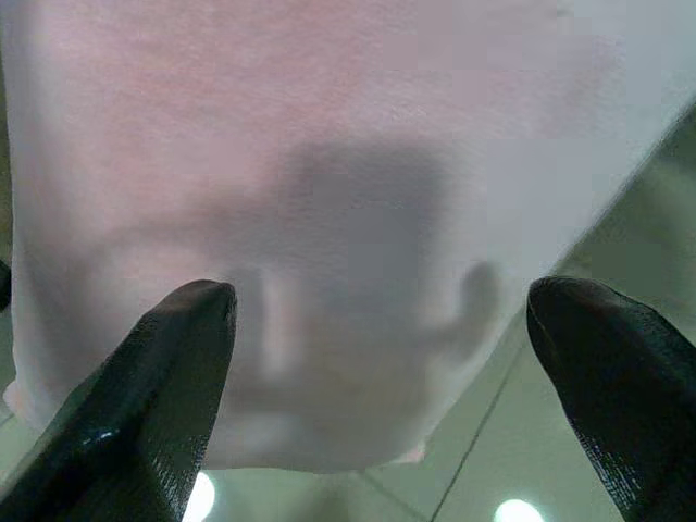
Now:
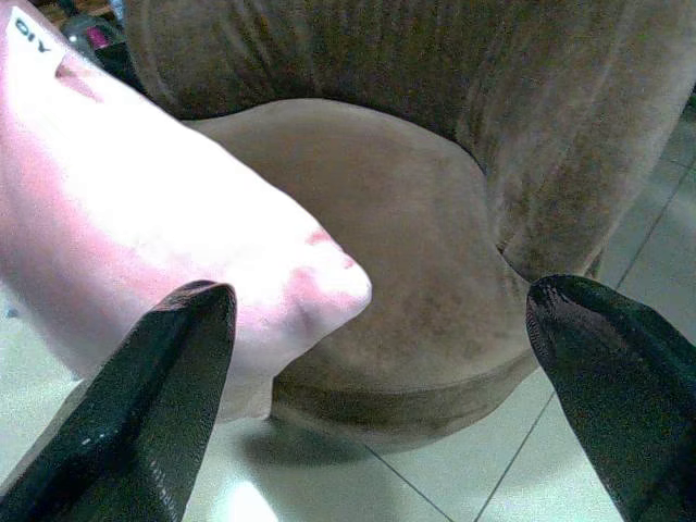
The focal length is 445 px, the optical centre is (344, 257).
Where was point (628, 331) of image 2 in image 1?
on the gripper
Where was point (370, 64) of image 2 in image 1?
out of view
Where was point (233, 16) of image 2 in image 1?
out of view
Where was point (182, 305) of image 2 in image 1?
on the gripper
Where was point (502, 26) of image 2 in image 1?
out of view
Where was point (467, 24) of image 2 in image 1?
out of view
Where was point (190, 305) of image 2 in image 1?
on the gripper
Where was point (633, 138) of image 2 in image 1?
out of view
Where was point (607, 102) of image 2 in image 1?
out of view
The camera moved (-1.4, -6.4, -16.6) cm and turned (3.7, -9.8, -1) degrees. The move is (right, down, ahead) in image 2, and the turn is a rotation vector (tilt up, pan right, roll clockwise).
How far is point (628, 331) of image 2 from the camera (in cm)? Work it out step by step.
Same point in image 1: it moves with the camera, so can't triangulate
Depth ≈ 7.4 cm
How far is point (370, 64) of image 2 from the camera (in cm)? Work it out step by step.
Same point in image 1: out of view, so can't triangulate
Depth ≈ 75.2 cm
